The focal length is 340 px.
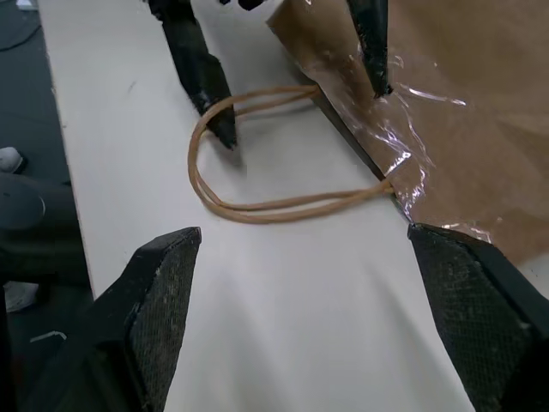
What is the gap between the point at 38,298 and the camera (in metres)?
0.85

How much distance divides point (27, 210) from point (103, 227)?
0.20 m

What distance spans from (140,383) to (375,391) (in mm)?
111

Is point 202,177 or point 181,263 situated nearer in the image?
point 181,263

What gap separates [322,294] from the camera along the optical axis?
0.16 metres

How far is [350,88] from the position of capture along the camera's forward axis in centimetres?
20.3

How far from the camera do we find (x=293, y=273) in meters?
0.16

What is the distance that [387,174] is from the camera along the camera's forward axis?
17.7 centimetres

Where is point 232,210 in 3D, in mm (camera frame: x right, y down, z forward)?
(-19, 3, 175)

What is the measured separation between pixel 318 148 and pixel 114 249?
12.1cm

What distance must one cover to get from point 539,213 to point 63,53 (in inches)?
11.49

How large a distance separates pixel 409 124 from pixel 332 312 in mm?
111

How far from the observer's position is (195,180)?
0.18 m

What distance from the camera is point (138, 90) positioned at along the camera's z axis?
212 mm

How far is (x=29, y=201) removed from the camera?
315mm

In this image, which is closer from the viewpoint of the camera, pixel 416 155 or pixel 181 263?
pixel 181 263

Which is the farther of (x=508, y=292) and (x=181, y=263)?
(x=181, y=263)

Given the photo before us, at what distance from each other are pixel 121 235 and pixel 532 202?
0.20 meters

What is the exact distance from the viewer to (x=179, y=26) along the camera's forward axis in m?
0.17

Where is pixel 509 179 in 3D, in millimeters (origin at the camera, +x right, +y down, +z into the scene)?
(117, -12, 163)

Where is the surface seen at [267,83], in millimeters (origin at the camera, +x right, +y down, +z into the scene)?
(-1, -77, 214)

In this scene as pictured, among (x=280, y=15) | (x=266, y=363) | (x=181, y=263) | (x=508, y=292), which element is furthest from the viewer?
(x=280, y=15)

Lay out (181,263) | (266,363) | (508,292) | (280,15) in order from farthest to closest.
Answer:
(280,15), (266,363), (181,263), (508,292)
